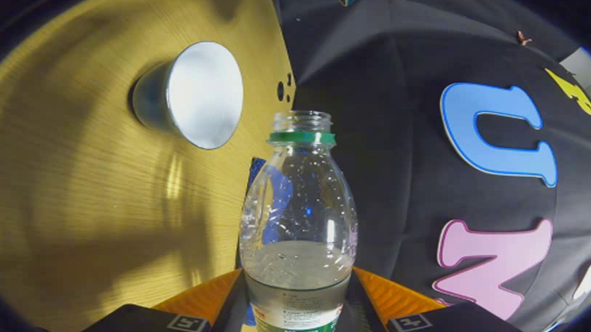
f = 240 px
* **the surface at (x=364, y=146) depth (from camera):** 61.0 cm
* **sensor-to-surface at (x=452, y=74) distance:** 51.3 cm
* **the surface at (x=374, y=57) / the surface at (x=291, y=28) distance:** 27.5 cm
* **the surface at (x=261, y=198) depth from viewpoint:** 11.0 cm
